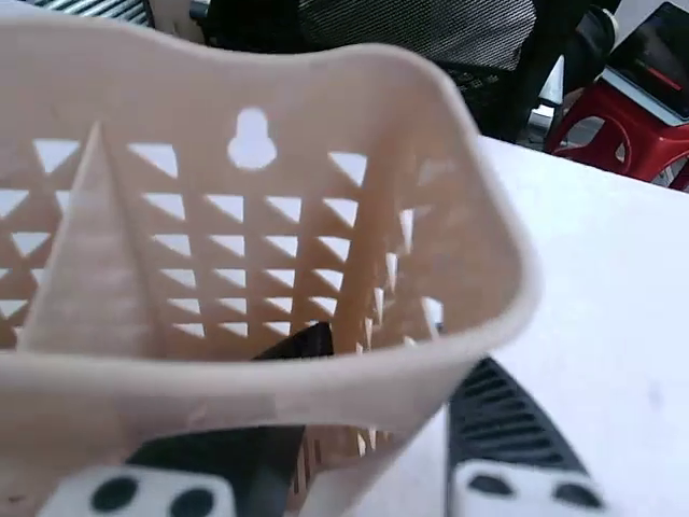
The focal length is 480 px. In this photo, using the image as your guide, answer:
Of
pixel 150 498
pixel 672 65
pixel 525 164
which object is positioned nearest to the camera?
pixel 150 498

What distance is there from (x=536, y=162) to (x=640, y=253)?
93mm

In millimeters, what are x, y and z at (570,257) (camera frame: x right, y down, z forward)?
(130, -1, 296)

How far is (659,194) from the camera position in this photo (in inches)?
13.78

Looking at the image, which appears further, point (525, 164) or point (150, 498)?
point (525, 164)

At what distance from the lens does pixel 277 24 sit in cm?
57.8

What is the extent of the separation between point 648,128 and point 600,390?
1002 millimetres

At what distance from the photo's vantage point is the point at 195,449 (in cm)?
8.5

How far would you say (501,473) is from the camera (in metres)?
0.079

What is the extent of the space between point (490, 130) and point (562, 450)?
61.0 cm

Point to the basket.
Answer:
[249, 215]

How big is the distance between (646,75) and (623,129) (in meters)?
0.126

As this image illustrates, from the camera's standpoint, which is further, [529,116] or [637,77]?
[637,77]

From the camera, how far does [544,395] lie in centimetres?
23.5

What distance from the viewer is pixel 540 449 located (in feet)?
0.283

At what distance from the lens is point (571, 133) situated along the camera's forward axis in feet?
4.293

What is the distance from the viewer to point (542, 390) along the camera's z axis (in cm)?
23.7

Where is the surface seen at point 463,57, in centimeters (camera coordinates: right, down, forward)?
(12.8, -24.0, 58.0)
